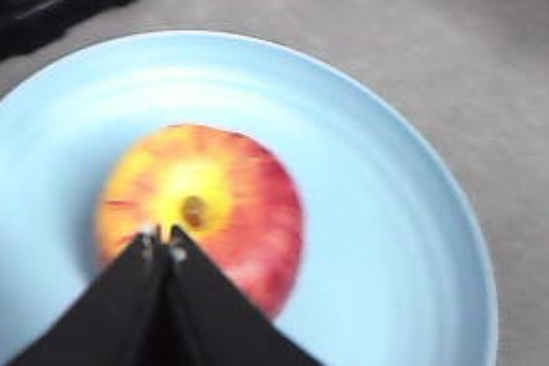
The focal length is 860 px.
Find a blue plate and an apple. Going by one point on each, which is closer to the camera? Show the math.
Blue plate: pixel (394, 298), depth ≈ 32.5 cm
Apple: pixel (212, 183), depth ≈ 26.9 cm
Comparison: 26.9 < 32.5
Closer to the camera: apple
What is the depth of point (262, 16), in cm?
41.4
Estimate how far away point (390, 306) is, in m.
0.32
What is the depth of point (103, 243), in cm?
26.3
